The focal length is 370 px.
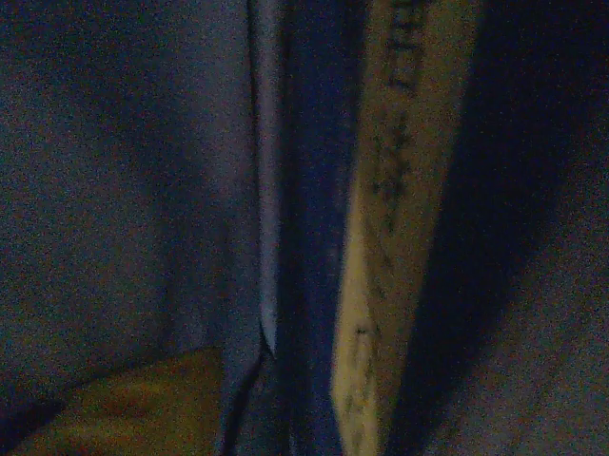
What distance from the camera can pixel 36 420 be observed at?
60 mm

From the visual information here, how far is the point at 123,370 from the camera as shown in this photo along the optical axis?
0.08m

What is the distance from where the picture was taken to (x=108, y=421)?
60 mm

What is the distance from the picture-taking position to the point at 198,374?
0.263ft

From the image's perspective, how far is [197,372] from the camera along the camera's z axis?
80mm

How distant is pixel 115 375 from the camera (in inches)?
2.90

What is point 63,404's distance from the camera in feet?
0.21

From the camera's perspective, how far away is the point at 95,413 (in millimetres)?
64

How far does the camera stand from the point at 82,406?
0.06 meters
